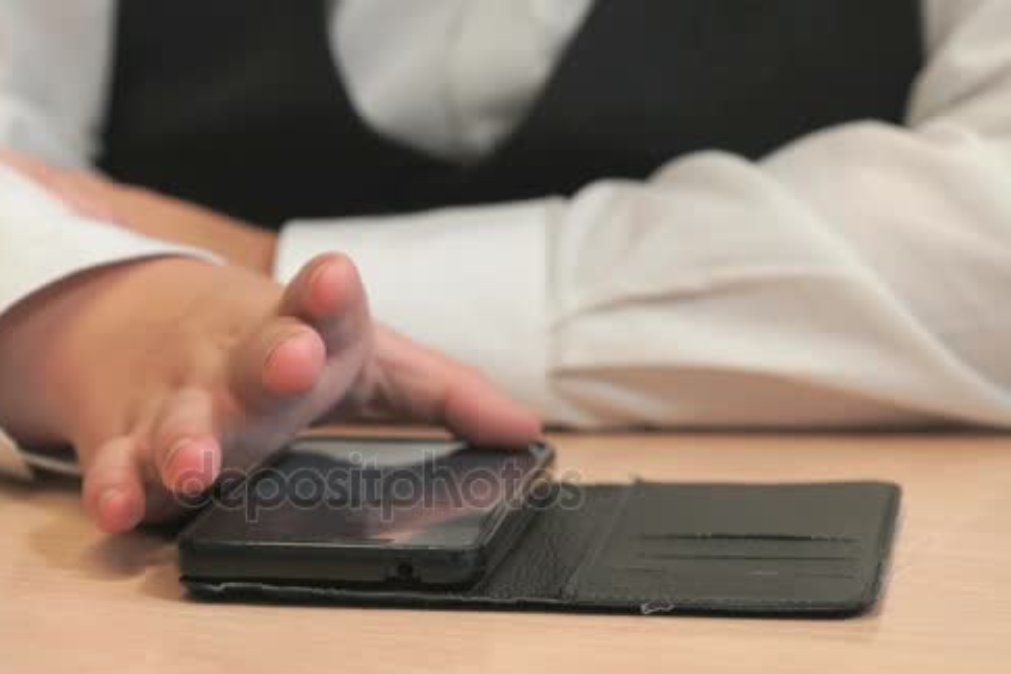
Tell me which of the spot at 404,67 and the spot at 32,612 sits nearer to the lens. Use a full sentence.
The spot at 404,67 and the spot at 32,612 differ in depth, and the closer of them is the spot at 32,612.

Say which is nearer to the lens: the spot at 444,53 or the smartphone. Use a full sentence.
Checking the spot at 444,53 against the smartphone, the one with less depth is the smartphone.

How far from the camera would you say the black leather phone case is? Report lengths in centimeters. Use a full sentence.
In camera coordinates, the black leather phone case has a depth of 49.6 centimetres.

